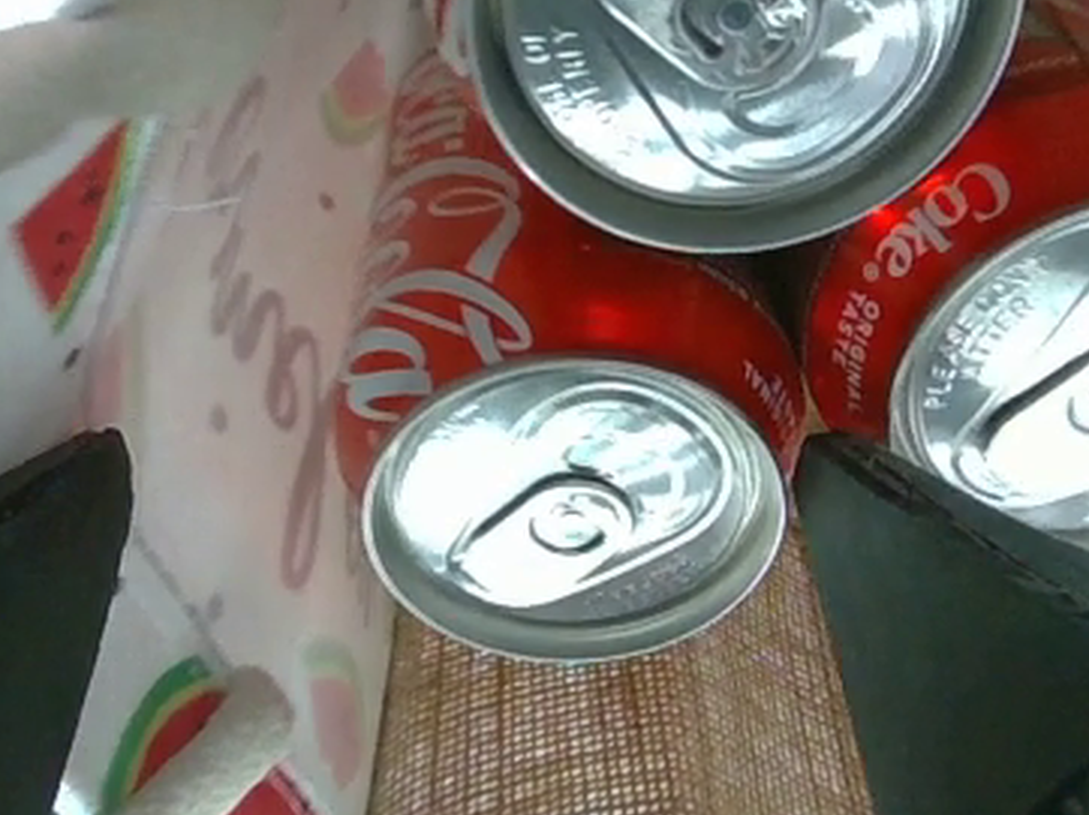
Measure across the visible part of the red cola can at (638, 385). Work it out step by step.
True span ≈ 5.8 cm
Endpoints: (353, 333), (800, 415)
Apparent span = sqrt((800 - 353)^2 + (415 - 333)^2) = 454 px
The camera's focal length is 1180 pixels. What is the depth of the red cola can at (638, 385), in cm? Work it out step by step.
Distance = focal length * true span / apparent span = 1180 * 5.8 / 454 = 15.1 cm
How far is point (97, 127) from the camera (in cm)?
10.0
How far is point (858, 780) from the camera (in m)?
0.210
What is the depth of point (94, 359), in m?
0.135
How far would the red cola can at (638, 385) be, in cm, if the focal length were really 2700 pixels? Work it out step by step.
Distance = focal length * true span / apparent span = 2700 * 5.8 / 454 = 34.5 cm
